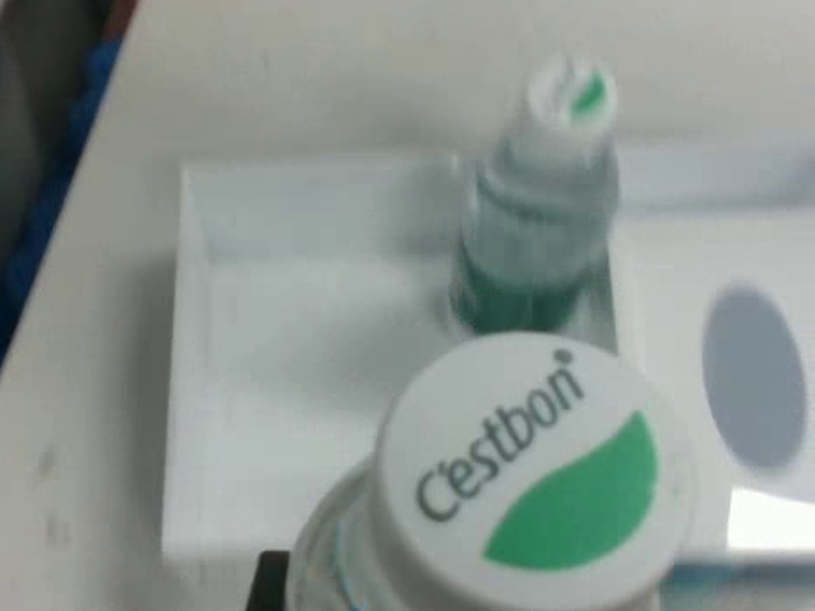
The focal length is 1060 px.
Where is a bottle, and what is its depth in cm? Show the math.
Pixel: (542, 202)
Endpoints: (472, 183), (613, 214)
Size in pixels = √((613 - 472)² + (214 - 183)²) = 144 px
True size ≈ 5.6 cm
Depth = focal length · true size / size in pixels = 1060 · 5.6 / 144 = 41.2 cm
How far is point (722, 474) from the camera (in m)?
0.488
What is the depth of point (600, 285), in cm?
51.2
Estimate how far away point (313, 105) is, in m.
0.622
